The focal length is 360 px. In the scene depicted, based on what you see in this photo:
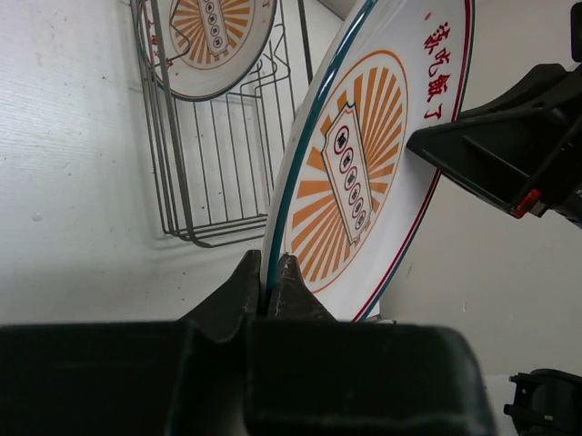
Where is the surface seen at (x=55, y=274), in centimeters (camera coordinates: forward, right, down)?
(37.5, -24.3, 5.7)

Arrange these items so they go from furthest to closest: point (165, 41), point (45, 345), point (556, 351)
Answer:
point (556, 351) > point (165, 41) > point (45, 345)

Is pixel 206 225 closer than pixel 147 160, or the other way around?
pixel 147 160

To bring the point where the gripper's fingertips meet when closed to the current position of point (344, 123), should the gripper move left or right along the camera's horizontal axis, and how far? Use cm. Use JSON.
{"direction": "right", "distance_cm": 3.2}

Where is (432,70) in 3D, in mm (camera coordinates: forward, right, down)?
(195, 82, -83)

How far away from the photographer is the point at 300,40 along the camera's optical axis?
0.70 meters

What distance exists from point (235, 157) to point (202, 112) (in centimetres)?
8.6

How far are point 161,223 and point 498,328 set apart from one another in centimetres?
72.7

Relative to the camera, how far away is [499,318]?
0.76m

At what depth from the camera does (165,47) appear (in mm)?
432

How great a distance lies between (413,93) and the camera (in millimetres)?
196

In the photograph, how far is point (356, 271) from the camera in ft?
0.74

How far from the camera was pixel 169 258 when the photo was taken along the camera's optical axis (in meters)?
0.47

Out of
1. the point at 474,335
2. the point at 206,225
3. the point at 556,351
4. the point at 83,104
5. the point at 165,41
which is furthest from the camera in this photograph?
the point at 474,335

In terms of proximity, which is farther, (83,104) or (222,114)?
(222,114)

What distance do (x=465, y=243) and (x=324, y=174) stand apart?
2.530 feet

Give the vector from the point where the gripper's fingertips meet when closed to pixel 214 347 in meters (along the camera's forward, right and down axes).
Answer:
(-0.107, -0.003, -0.002)

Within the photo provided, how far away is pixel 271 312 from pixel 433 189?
8.29 inches

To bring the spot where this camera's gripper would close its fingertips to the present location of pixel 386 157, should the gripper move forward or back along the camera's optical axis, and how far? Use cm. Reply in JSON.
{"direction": "forward", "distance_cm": 5.8}

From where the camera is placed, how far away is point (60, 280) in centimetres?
37.9

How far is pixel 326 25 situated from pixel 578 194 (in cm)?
69.9

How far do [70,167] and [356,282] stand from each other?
34.0 centimetres

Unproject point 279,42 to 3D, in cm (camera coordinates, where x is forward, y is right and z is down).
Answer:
(65.4, -0.8, -33.0)

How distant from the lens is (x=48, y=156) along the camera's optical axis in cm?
37.6

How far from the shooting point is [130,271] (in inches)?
17.13

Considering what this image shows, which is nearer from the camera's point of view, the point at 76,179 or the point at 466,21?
the point at 466,21

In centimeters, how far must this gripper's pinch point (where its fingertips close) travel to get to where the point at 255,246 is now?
44.3
